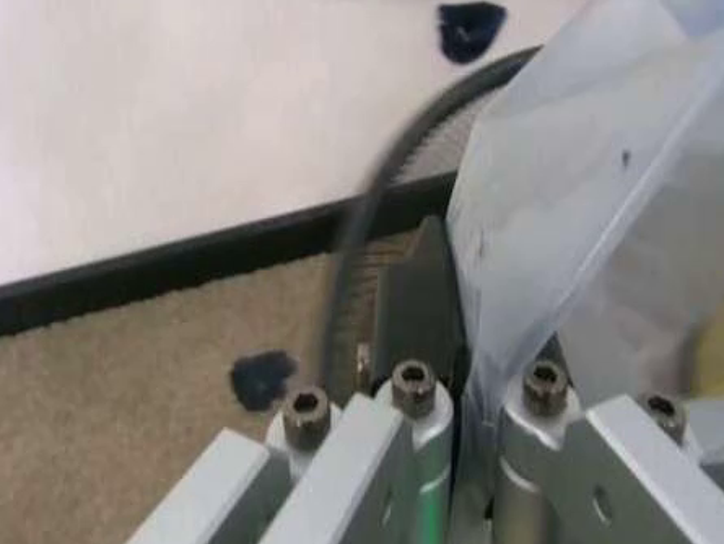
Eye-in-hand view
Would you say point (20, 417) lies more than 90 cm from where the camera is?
no
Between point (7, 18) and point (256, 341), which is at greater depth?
Point (256, 341) is more distant.
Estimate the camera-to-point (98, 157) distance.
I'd say 46.4 cm.
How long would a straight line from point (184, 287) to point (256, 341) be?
~9.4 cm
